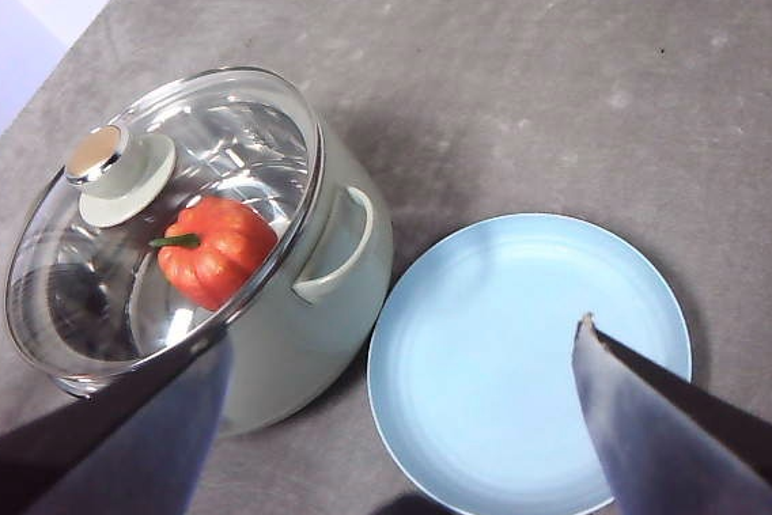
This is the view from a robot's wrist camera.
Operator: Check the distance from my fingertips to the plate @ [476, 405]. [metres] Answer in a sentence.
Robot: The gap between the jaw tips and the plate @ [476, 405] is about 0.282 meters.
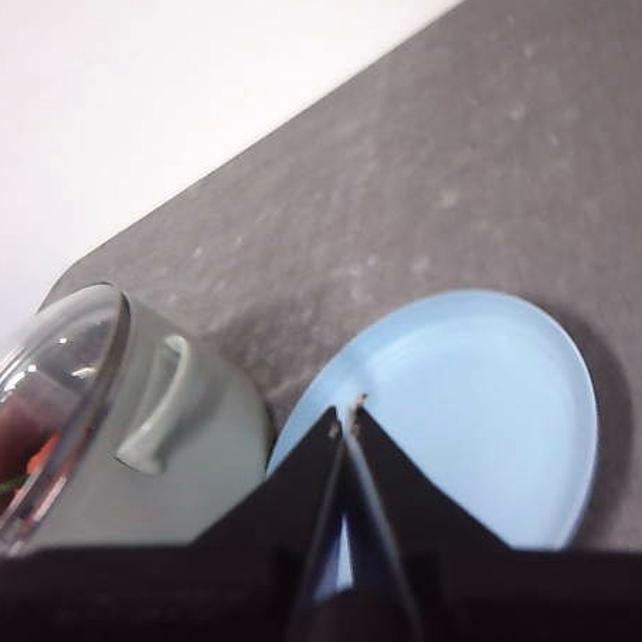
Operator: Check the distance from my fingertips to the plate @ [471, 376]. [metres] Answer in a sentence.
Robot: The gap between the jaw tips and the plate is about 0.239 meters.
